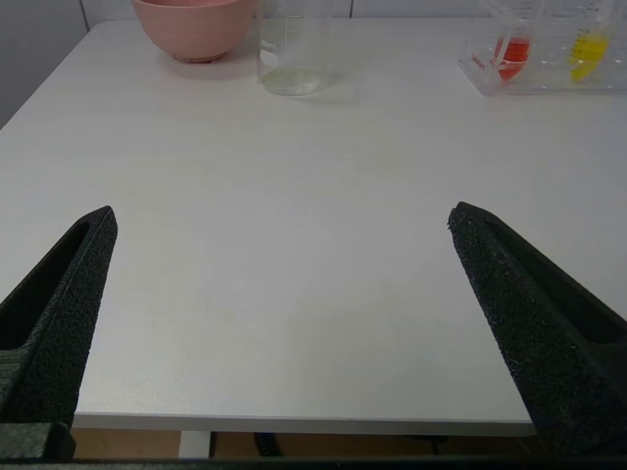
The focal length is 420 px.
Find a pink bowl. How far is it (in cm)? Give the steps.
Pixel: (196, 28)
Opposite edges: (145, 31), (246, 31)
Span in pixels = 246 − 145 = 101 px
Physical span ≈ 11.7 cm
Distance = focal length × physical span / span in pixels = 420 × 11.7 / 101 = 48.7 cm
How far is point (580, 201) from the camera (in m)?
0.316
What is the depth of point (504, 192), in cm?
32.5
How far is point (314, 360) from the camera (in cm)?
23.0
